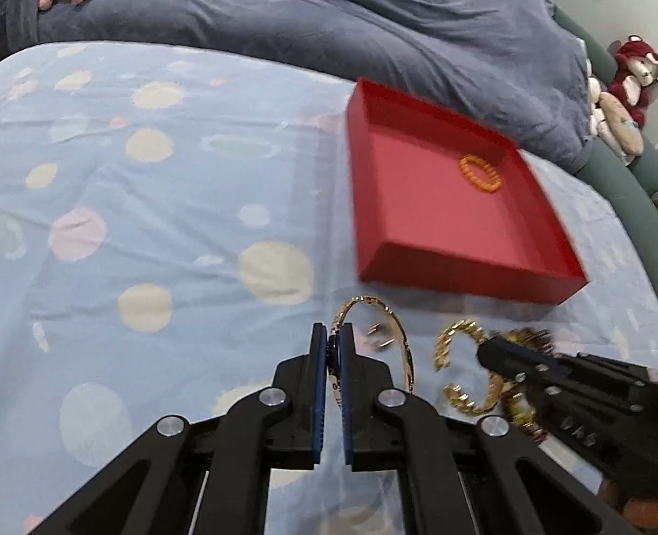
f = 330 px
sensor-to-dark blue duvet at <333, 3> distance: 82.4 cm
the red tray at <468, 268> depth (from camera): 22.8 cm
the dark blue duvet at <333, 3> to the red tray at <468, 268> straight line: 104.2 cm
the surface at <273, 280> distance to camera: 22.0 cm
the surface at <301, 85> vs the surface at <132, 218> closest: the surface at <132, 218>
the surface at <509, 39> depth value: 95.2 cm
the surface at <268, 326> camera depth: 20.1 cm
